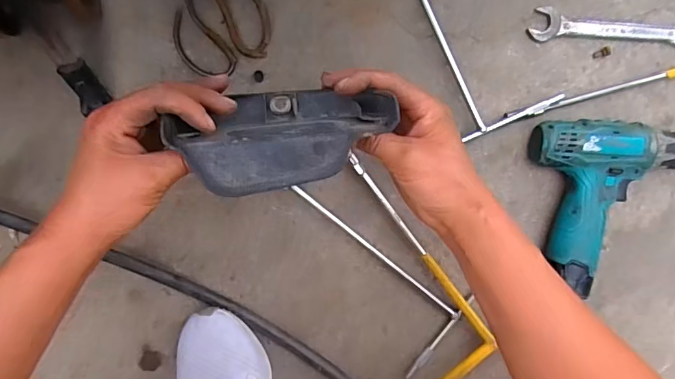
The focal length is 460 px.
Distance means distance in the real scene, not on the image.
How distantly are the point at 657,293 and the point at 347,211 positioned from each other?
0.364 meters

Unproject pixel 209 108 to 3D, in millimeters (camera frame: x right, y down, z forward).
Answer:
(-89, -57, 315)

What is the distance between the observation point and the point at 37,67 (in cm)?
52.8

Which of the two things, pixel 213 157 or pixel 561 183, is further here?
pixel 561 183

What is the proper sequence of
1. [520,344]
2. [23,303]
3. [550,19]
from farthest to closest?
[550,19], [520,344], [23,303]

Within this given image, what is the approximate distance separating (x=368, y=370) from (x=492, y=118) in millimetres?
325

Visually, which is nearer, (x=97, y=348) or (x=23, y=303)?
(x=23, y=303)

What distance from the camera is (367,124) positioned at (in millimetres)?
332

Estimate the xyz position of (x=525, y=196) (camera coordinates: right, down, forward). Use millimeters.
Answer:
(215, 8, 543)

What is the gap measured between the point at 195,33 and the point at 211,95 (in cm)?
25.4

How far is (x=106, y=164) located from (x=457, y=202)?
9.43 inches

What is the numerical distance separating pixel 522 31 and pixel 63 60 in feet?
1.646

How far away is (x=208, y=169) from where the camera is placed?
1.026 ft

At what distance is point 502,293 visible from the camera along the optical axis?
329 mm

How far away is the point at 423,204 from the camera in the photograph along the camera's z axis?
13.61 inches

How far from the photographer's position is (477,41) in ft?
1.756

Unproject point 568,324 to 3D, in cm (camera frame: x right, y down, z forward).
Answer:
(14.9, 8.8, 31.1)

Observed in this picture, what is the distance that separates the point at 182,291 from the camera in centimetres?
53.4

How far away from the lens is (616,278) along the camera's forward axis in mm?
553

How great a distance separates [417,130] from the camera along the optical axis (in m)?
0.343

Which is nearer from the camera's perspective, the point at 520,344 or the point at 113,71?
the point at 520,344

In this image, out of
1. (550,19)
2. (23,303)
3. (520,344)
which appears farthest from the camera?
(550,19)

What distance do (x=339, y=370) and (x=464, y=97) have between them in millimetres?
344
